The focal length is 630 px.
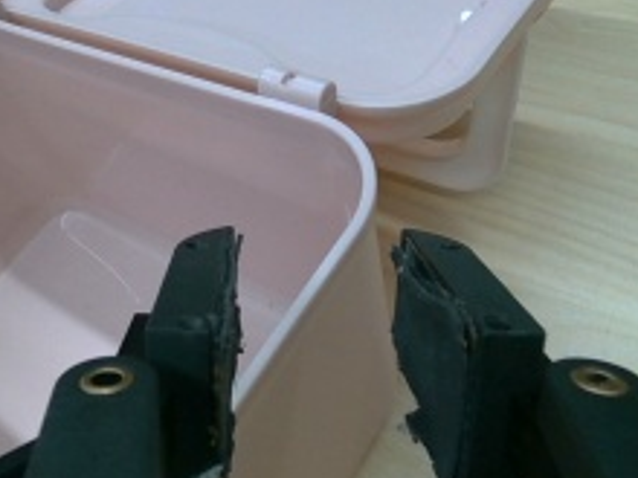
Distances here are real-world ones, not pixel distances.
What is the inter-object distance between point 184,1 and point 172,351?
0.22 m

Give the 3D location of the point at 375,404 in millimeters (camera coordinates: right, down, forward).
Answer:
(19, 56, 215)

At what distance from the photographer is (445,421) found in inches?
3.20

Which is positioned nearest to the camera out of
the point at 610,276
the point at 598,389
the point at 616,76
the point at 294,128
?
the point at 598,389

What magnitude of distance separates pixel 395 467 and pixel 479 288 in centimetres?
16.2

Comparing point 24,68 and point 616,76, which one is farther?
point 616,76

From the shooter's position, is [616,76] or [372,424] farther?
[616,76]

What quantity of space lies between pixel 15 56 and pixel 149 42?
55 mm

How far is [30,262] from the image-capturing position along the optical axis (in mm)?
304

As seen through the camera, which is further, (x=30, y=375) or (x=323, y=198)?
(x=30, y=375)

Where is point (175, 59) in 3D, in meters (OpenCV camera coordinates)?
(-0.048, -0.060, 0.206)

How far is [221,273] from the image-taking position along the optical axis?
0.09m

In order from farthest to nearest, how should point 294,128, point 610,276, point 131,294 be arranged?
1. point 131,294
2. point 610,276
3. point 294,128

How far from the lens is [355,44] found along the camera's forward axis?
0.23m

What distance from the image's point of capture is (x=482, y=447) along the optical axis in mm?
77

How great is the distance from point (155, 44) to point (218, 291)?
0.518ft

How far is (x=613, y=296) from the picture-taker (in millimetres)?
250

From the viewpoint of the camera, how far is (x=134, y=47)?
215 mm

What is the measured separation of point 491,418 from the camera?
0.250 feet

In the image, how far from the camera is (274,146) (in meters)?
0.19

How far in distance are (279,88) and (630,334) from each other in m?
0.16

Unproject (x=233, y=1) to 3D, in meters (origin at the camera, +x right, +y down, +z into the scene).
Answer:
(-0.035, -0.096, 0.253)

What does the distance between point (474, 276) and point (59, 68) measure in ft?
0.61
